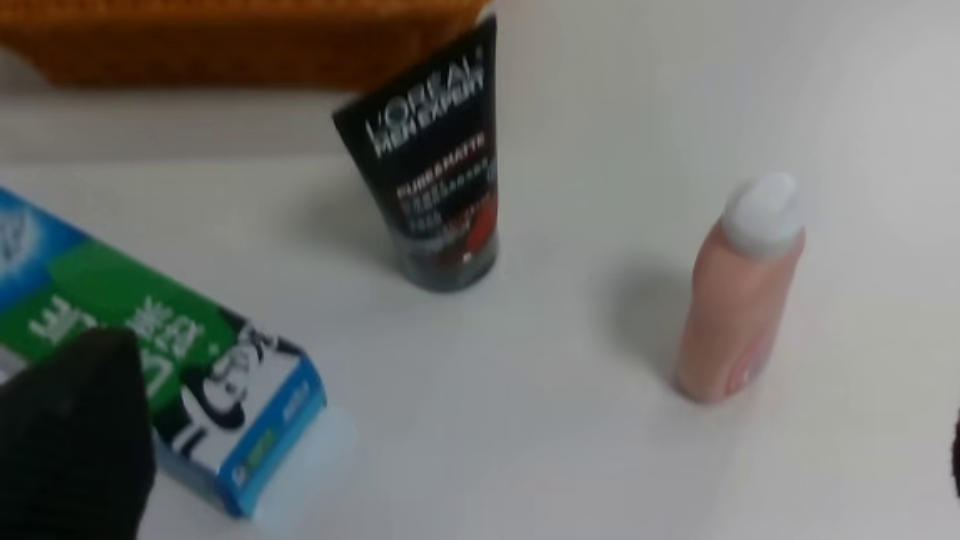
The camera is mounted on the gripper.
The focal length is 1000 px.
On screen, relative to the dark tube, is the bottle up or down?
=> down
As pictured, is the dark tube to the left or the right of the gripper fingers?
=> left
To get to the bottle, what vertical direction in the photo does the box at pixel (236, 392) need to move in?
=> up
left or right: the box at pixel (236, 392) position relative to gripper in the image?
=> left
